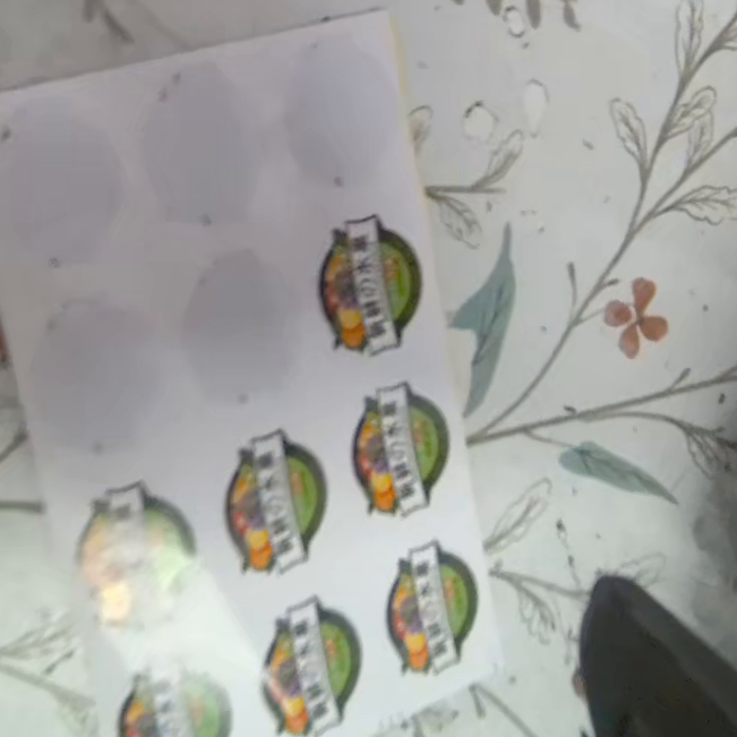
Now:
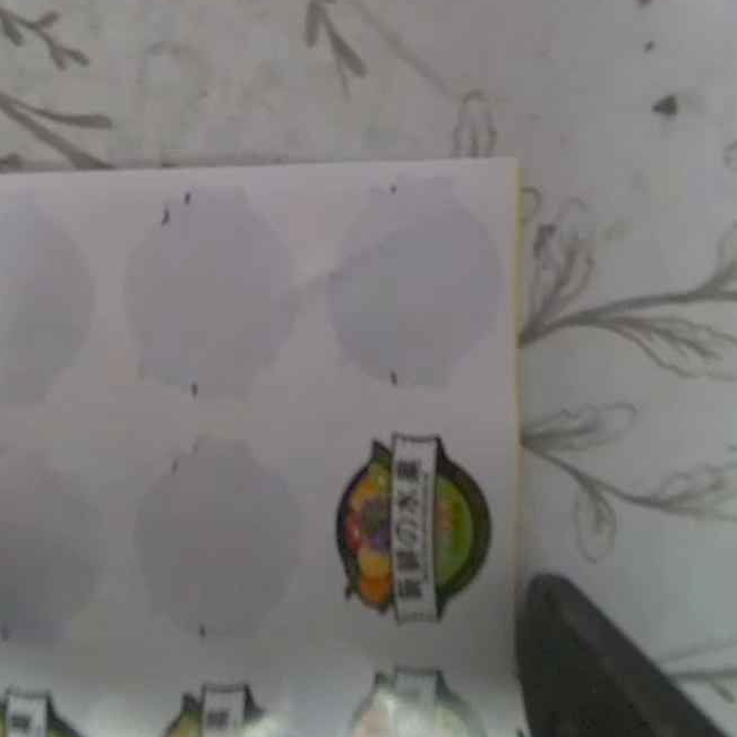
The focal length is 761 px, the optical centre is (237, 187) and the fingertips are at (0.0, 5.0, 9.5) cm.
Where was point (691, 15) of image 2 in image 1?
out of view
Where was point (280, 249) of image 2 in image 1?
[102, 137]
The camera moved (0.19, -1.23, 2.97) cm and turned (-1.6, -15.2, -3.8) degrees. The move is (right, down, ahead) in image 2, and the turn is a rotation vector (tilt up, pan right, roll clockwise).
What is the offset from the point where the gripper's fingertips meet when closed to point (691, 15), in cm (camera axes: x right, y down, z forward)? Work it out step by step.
Same point in image 1: out of view, so can't triangulate
Depth: about 8.6 cm
Right of the camera: about 5.2 cm
Down from the camera: about -1.8 cm
From the fingertips = (right, down, depth) - fingertips = (5.2, -1.8, 8.6) - (0.0, 5.0, 9.5) = (5.2, -6.8, -0.9) cm
Would the fingertips close on that exact spot? no
